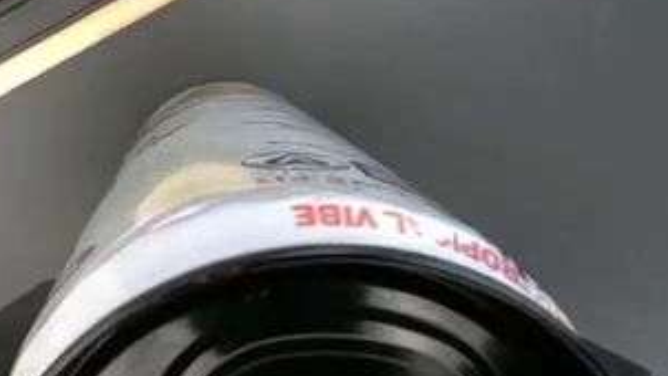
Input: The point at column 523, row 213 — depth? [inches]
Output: approx. 8.9 inches
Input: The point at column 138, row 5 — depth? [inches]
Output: approx. 7.5 inches
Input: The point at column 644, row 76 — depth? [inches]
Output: approx. 8.8 inches
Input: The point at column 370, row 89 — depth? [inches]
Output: approx. 8.2 inches
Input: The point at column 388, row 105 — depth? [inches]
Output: approx. 8.3 inches
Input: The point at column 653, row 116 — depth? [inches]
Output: approx. 8.9 inches
